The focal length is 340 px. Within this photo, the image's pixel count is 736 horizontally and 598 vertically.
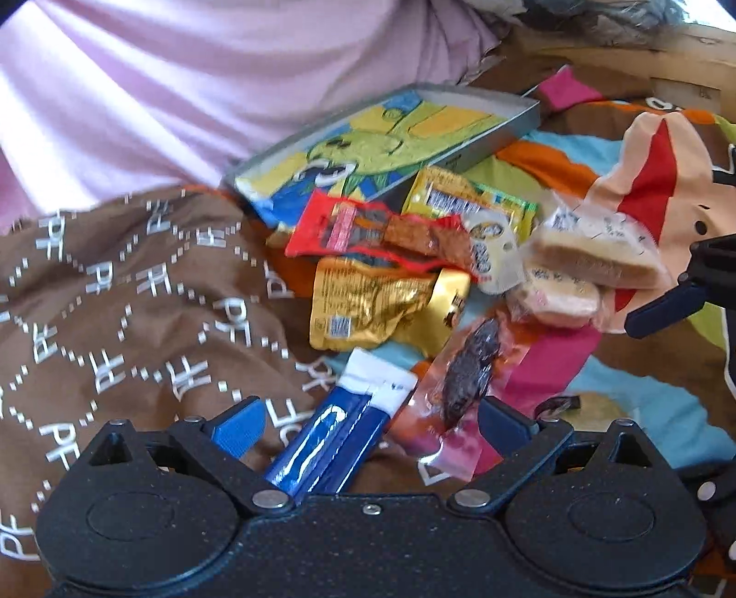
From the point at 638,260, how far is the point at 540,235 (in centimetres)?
8.4

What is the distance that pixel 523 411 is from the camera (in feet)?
0.595

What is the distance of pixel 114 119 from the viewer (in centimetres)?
28.8

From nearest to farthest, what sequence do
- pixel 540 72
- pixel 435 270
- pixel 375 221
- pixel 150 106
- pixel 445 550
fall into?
pixel 445 550
pixel 435 270
pixel 375 221
pixel 150 106
pixel 540 72

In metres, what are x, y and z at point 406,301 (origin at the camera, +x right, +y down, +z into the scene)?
(0.022, -0.010, 0.221)

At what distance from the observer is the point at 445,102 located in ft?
1.506

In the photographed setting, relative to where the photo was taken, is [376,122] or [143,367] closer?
[143,367]

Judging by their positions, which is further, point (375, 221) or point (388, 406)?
point (375, 221)

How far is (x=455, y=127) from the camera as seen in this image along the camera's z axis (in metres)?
0.403

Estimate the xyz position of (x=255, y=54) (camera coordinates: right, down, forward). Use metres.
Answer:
(-0.166, -0.375, 0.365)

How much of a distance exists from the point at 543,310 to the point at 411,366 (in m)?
0.095

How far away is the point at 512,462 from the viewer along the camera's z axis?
0.072 m

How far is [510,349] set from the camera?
8.31 inches

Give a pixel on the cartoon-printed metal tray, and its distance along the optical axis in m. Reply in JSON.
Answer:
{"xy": [488, 142], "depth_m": 0.317}

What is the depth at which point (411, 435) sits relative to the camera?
179 millimetres

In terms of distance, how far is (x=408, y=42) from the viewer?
45.9 centimetres

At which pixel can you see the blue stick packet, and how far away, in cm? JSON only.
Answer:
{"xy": [331, 437], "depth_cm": 16.2}

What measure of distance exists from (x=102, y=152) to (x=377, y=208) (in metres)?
0.382

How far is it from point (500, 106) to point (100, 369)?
530 mm
